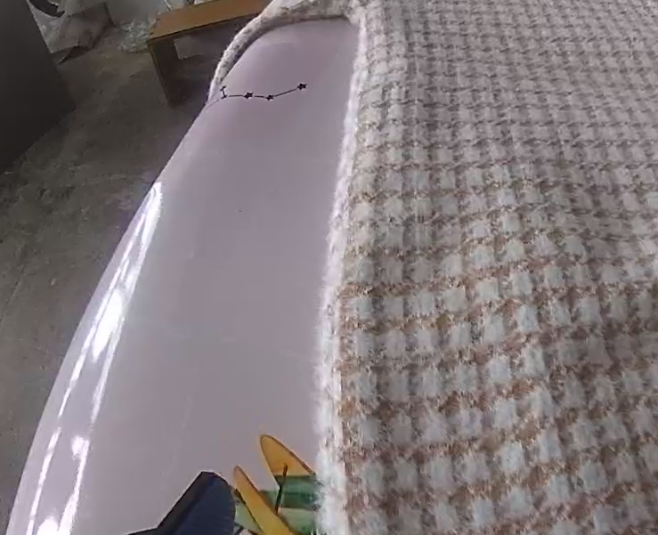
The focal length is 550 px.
Operator: Tell me the distance between the camera and point (4, 449). Roughly is fine.
Robot: About 77 cm.
Operator: Can you tell how much farther the camera is from point (326, 205) than from point (484, 300)? Roughly is fine.
Robot: About 6 cm.
Operator: Is point (247, 398) nearer than 30 cm to the camera or not? (Y/N)
Robot: Y.
Operator: Can you tell how far point (485, 492) is from the camera? Roughly is fine.
Robot: About 14 cm.
Operator: How far does point (4, 449) sit from point (247, 398)? Roughly is fine.
Robot: About 82 cm.
Operator: Work out how far point (47, 368) is from the camera's viewpoint. Roughly is fine.
Robot: About 83 cm.
